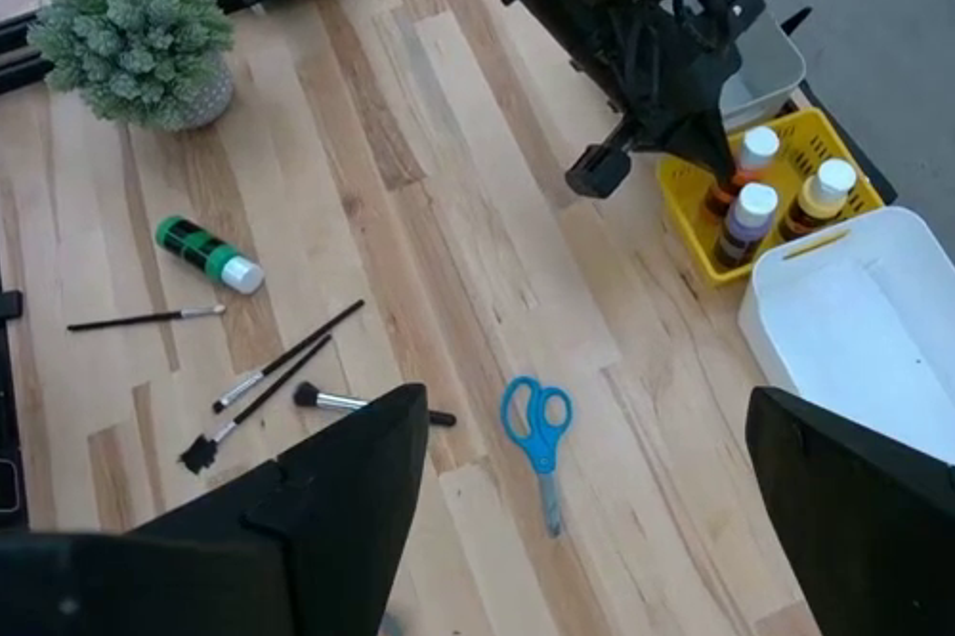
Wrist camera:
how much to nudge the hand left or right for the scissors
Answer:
Left 1 mm
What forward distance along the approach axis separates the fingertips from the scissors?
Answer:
About 329 mm
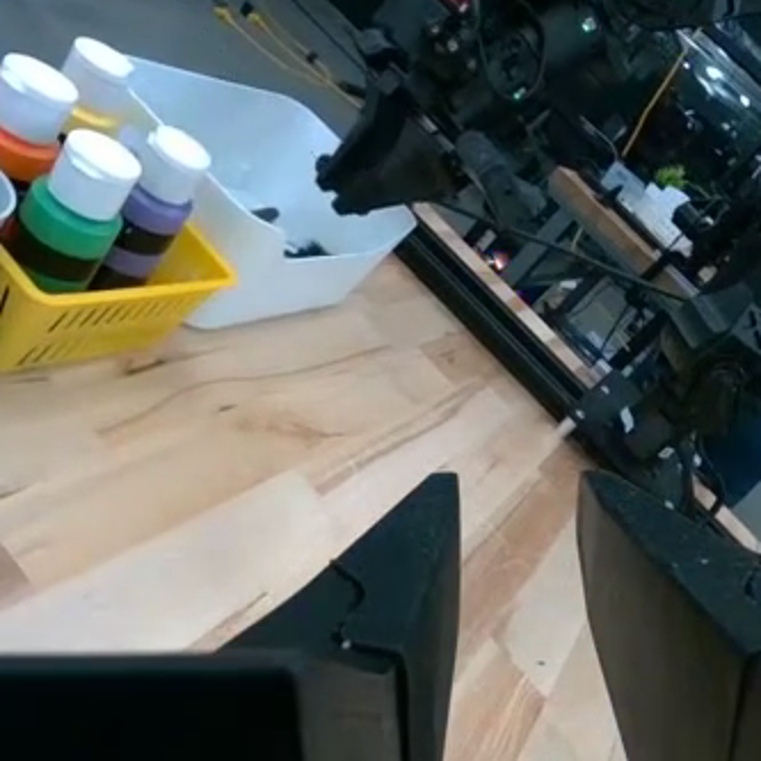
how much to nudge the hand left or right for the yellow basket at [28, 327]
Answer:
Left 175 mm
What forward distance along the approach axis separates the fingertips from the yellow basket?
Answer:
About 171 mm
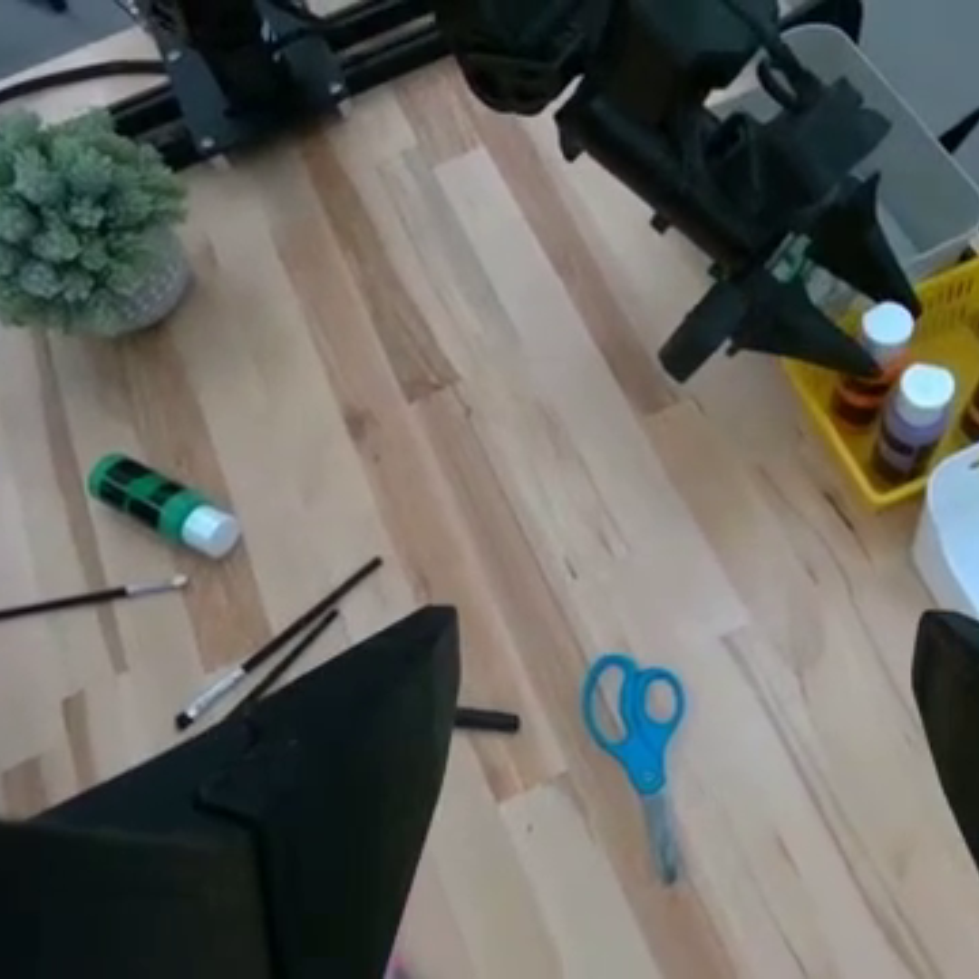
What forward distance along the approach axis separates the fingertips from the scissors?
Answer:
About 310 mm
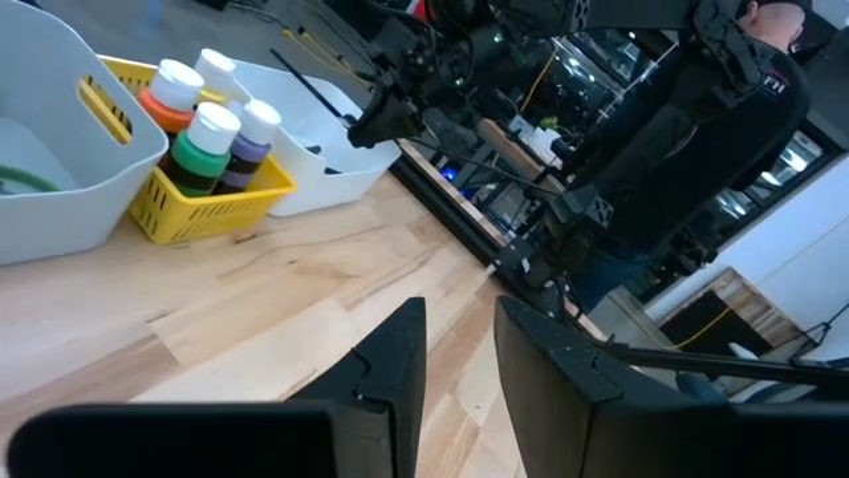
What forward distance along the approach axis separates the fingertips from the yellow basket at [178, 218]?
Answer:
About 171 mm
